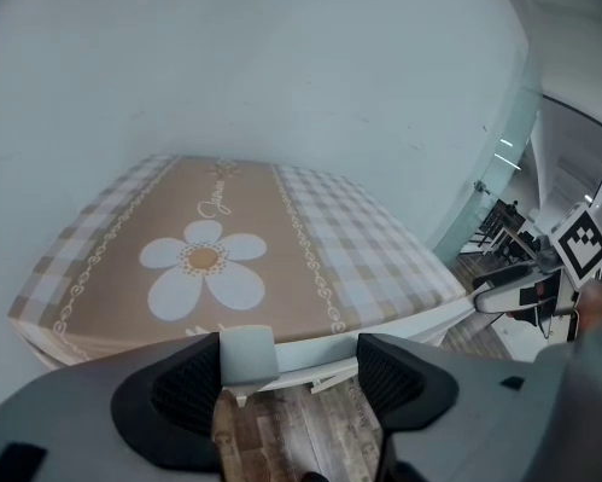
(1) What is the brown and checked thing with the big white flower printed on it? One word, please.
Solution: Tablecloth
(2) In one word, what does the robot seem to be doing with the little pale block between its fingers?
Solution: Grasping
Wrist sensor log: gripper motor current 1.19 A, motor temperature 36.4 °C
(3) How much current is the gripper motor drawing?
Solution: The gripper motor is drawing 1.19 A.
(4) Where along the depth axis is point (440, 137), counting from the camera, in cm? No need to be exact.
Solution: About 83 centimetres
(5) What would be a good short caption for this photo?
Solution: Robot gripper with a small white block
